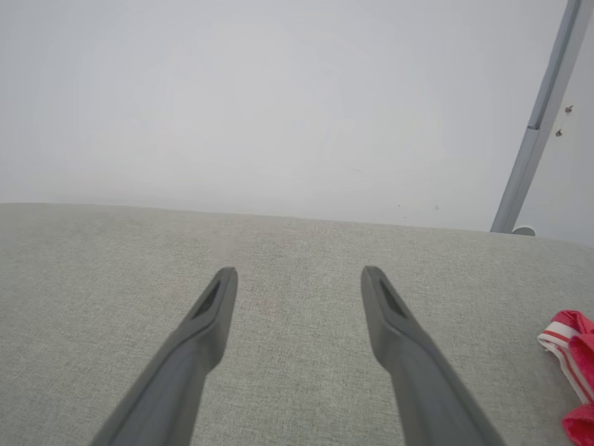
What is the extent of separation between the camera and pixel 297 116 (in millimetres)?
524

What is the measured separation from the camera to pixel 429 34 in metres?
0.43

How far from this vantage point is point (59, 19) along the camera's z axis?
1.540 ft

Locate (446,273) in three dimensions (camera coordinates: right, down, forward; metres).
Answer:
(0.152, 0.051, 0.314)

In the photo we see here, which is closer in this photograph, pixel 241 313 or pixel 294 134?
pixel 241 313

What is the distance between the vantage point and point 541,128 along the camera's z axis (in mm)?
487

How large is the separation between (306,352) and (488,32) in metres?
0.48

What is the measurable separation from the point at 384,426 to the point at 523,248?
11.52 inches

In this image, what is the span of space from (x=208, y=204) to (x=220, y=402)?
481 mm

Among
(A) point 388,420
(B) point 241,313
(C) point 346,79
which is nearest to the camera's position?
(A) point 388,420

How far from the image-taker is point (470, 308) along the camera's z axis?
10.67 inches

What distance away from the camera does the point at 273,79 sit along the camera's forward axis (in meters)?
0.49

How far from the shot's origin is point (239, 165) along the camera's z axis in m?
0.58

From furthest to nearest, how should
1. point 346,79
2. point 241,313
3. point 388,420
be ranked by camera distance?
point 346,79 > point 241,313 > point 388,420

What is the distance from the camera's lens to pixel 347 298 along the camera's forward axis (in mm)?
280

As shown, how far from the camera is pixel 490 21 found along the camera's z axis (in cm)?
41.1

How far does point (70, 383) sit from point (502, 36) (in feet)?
2.04

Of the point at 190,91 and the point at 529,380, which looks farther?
the point at 190,91

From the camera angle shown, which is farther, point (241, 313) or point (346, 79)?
point (346, 79)

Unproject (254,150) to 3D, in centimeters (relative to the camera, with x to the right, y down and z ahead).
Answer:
(-7.8, -13.5, 56.5)

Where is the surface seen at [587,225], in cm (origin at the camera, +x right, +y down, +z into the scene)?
(55.5, 0.5, 57.8)

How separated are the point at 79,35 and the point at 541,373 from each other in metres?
0.72

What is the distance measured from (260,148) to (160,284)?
33.2 centimetres
